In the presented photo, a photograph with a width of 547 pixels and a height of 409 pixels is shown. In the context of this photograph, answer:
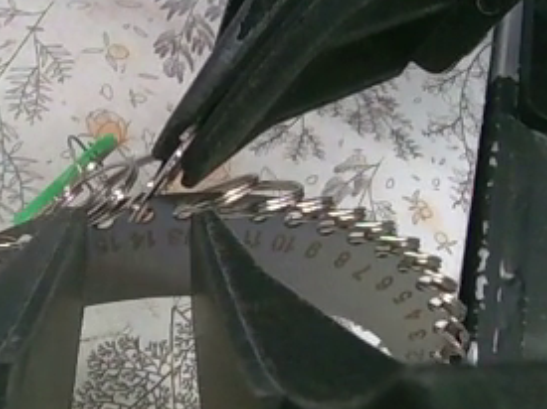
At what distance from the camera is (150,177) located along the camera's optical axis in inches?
5.95

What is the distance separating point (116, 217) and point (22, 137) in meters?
0.156

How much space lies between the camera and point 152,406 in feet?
0.807

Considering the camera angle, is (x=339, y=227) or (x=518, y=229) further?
(x=518, y=229)

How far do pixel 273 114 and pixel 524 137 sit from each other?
0.251 m

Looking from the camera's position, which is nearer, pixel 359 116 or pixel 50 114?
pixel 50 114

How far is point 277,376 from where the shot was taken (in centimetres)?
7.6

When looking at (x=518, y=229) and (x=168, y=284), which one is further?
(x=518, y=229)

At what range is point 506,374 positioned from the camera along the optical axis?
37 mm

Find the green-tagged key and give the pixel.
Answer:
[54, 191]

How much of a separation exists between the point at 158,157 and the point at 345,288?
5.3 cm

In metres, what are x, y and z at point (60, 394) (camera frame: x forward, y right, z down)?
(0.108, -0.030, 0.026)

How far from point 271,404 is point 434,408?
28 mm

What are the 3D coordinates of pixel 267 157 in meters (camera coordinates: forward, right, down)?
(0.326, -0.003, -0.020)

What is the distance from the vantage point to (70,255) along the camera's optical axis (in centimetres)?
12.0

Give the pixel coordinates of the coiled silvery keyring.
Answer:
(253, 203)

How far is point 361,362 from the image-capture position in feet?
0.269

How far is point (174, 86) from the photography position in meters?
0.333

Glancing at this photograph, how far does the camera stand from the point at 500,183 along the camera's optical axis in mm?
364
